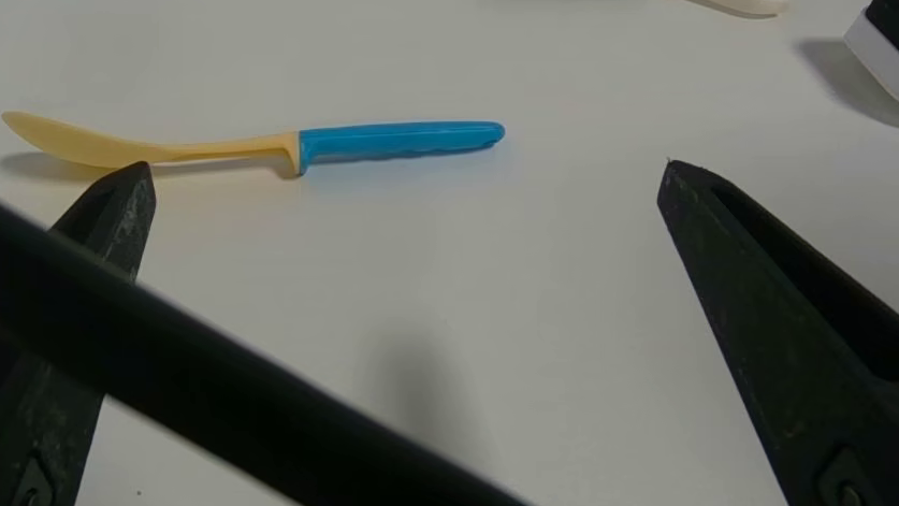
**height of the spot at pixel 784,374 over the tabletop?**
About 0.094 meters

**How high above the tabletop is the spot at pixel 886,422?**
About 0.105 meters

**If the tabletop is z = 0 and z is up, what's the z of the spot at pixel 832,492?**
About 0.092 meters

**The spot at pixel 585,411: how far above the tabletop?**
About 0.000 meters

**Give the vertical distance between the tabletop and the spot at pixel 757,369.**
About 0.089 meters

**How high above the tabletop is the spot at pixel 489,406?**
About 0.000 meters

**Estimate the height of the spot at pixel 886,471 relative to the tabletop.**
About 0.102 meters

